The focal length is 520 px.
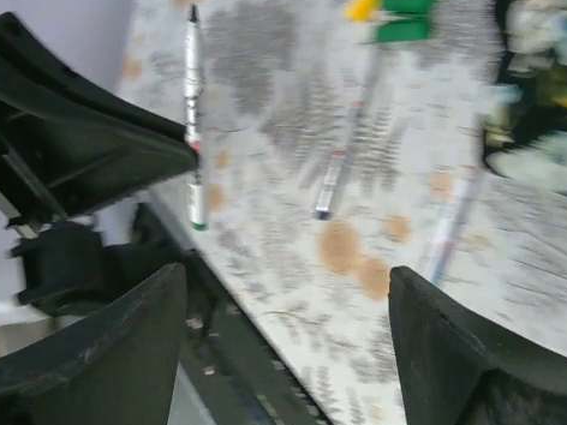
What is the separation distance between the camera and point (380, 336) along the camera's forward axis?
35.1 cm

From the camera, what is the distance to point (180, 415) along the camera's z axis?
0.571m

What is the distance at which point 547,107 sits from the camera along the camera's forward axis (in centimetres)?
21.9

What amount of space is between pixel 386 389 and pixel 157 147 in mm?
217

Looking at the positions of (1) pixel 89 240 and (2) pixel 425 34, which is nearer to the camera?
(2) pixel 425 34

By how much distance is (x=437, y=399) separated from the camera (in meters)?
0.097

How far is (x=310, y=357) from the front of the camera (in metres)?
0.408

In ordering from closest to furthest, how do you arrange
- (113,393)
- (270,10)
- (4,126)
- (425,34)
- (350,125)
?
(113,393), (4,126), (425,34), (350,125), (270,10)

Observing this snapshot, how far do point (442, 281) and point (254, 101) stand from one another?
0.241 metres

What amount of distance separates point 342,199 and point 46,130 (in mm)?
202

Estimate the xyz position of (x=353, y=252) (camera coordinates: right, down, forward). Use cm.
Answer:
(5.0, 2.9, 37.1)

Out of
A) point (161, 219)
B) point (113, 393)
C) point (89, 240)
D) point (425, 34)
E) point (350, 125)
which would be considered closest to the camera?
point (113, 393)

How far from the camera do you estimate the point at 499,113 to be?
23.9 cm

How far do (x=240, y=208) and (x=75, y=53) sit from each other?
390mm

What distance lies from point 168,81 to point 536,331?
1.552 ft

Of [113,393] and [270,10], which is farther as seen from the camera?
[270,10]

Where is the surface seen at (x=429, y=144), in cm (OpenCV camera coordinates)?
(9.0, -4.2, 32.0)

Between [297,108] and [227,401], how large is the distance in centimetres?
28.1

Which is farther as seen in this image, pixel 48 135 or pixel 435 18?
pixel 435 18

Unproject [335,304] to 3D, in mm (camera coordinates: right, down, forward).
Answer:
(39, 68, 385)

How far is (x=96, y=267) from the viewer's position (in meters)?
0.494

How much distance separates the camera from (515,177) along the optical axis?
0.251 metres

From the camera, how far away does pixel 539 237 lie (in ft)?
0.873
